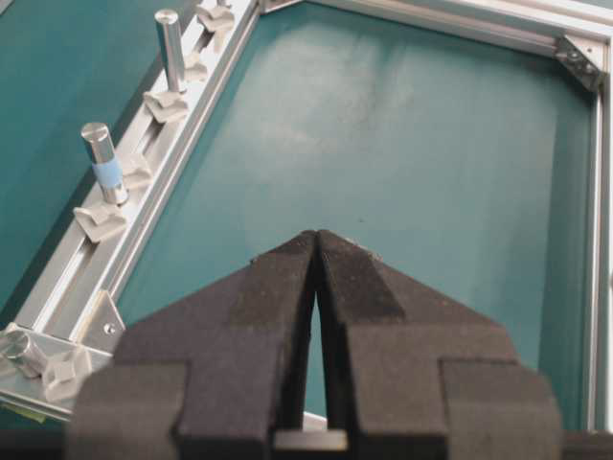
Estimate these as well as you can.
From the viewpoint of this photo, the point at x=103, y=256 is 30 centimeters away.
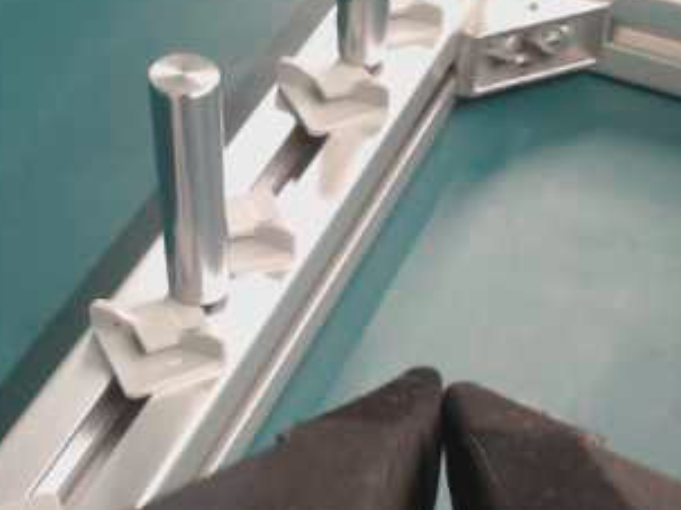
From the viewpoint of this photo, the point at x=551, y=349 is 31 centimeters away.
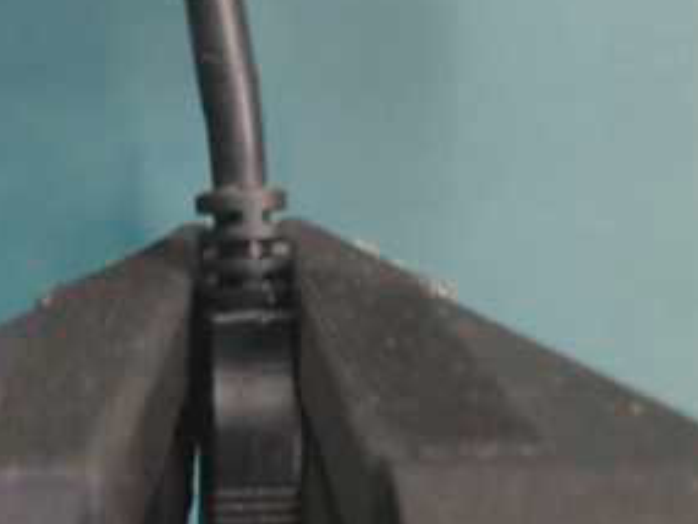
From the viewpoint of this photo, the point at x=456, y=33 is 19 centimeters away.
